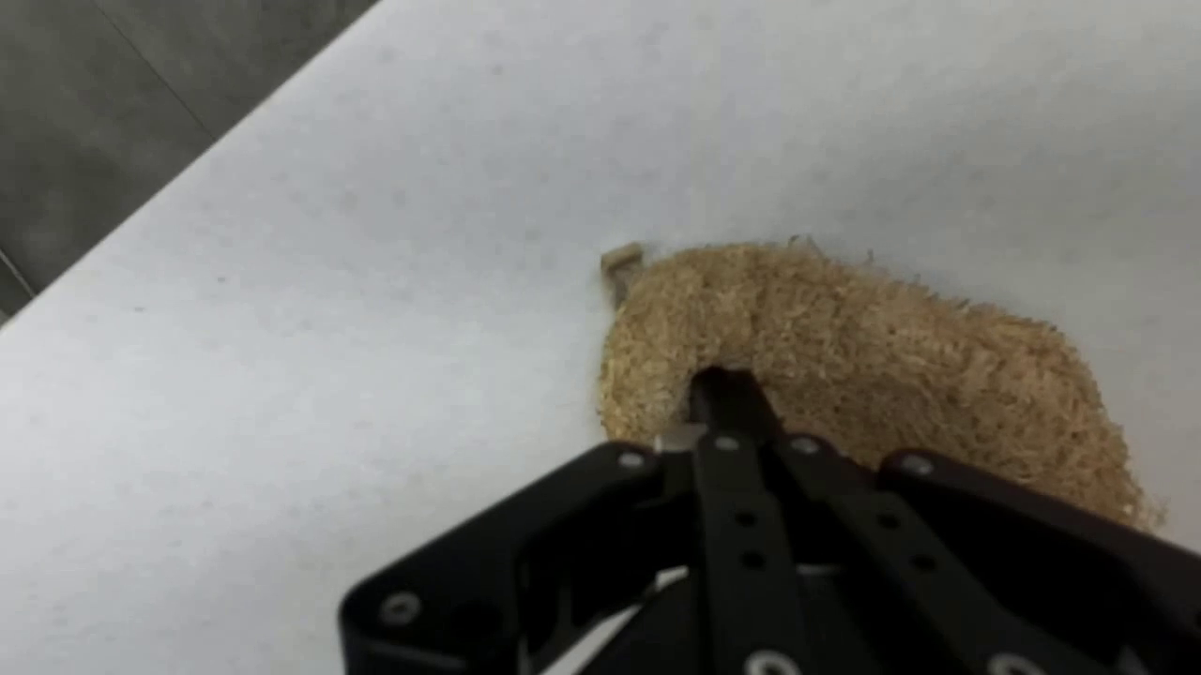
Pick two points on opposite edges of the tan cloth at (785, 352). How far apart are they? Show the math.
Actual size ≈ 11.6 cm
Edge pixels: (611, 322), (1104, 407)
Size in the image = √((1104 - 611)² + (407 - 322)²) = 500 px
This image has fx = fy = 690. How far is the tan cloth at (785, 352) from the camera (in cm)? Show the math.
Depth = focal length · actual size / size in the image = 690 · 11.6 / 500 = 16.0 cm
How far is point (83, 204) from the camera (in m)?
1.08
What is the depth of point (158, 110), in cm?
101.7
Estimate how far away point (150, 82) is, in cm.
100.2
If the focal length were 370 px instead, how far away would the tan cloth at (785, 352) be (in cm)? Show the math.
Depth = focal length · actual size / size in the image = 370 · 11.6 / 500 = 8.6 cm
